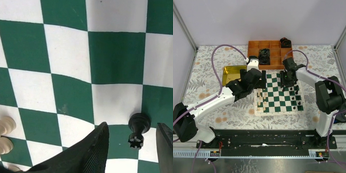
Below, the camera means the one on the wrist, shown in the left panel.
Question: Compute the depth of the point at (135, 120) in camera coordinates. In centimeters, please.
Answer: Around 16.4 cm.

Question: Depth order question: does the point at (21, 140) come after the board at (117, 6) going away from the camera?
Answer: Yes.

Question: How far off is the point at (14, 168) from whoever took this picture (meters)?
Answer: Around 0.253 m.

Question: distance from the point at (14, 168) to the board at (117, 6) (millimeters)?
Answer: Around 203 mm.

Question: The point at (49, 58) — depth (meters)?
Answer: Around 0.174 m.

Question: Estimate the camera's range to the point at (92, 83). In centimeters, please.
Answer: Around 16.9 cm.

